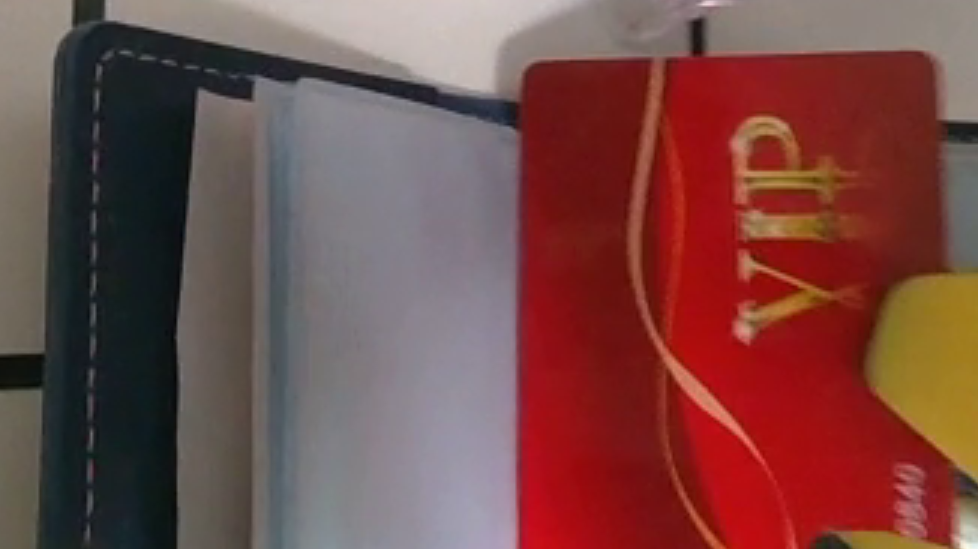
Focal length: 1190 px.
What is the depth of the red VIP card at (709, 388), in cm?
14.8
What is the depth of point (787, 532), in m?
0.15
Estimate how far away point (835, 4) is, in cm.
20.9
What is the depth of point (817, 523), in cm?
14.8
